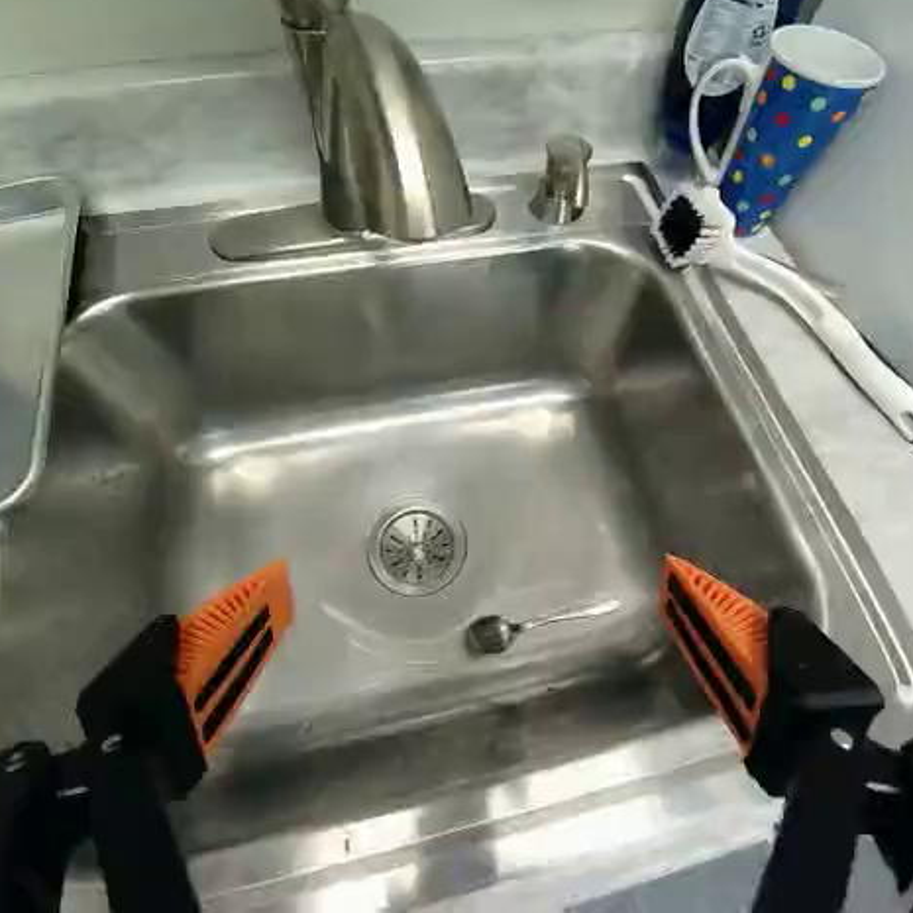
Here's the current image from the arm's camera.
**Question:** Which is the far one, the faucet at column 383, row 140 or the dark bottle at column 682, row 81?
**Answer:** the dark bottle

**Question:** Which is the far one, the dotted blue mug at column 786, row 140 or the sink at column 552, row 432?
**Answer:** the sink

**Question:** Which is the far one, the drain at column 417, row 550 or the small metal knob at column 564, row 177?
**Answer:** the drain

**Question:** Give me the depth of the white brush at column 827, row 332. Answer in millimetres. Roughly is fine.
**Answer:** 397 mm

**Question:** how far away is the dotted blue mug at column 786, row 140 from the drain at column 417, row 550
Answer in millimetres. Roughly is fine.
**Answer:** 503 mm

